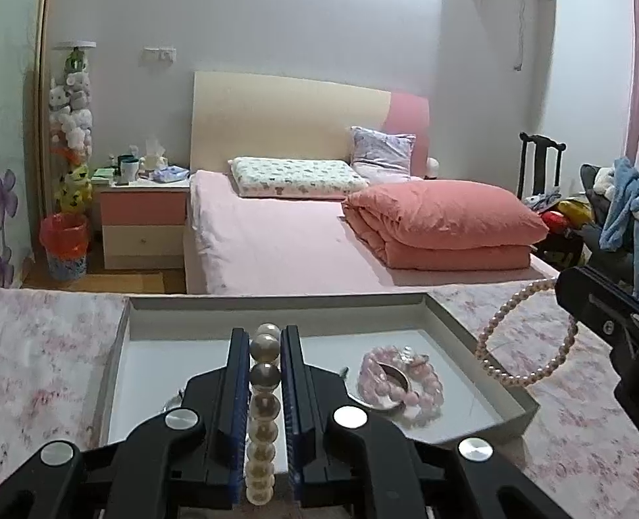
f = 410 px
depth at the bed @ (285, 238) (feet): 4.8
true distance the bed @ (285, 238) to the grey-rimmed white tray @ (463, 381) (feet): 3.8
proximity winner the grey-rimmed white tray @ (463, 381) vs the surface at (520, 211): grey-rimmed white tray @ (463, 381)
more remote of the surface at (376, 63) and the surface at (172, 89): surface at (376, 63)
